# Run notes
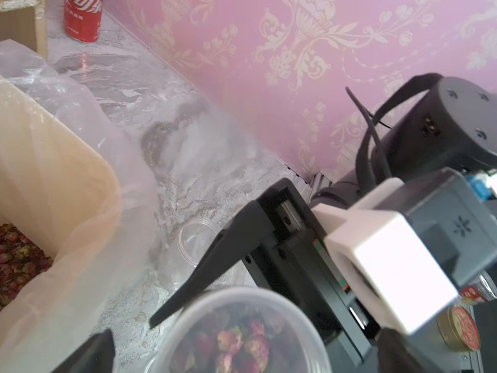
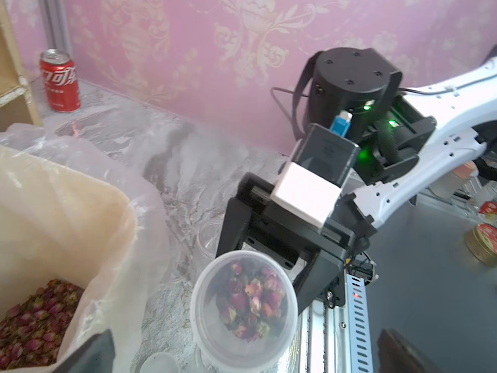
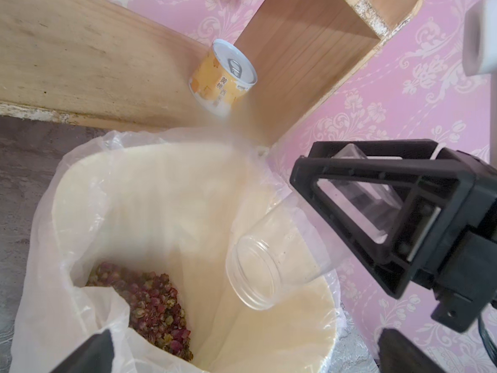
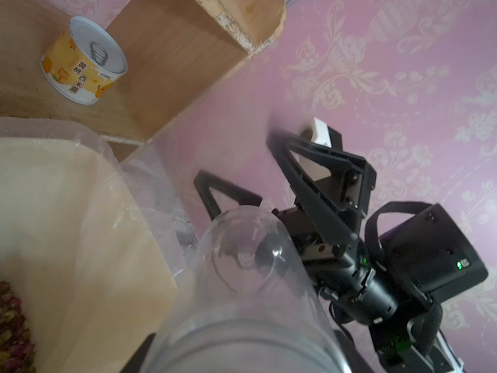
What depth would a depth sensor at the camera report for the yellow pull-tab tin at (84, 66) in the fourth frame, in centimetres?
about 32.2 centimetres
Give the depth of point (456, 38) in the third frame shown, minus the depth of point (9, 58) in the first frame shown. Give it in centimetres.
40.2 centimetres
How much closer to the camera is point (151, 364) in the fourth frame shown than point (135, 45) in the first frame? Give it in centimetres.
58.9 centimetres
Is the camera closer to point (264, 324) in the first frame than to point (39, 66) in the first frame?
yes
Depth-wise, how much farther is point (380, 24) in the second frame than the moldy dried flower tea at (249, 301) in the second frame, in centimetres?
about 43.5 centimetres
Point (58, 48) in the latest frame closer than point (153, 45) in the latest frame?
yes
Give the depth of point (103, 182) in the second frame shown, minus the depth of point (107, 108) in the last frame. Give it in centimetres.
-14.5 centimetres
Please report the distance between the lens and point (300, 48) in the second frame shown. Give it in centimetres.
about 64.8 centimetres
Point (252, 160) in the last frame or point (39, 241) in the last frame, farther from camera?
point (252, 160) in the last frame
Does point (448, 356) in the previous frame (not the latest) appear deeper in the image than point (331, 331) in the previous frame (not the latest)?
yes
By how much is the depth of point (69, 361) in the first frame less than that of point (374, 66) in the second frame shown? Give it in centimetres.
15.2 centimetres
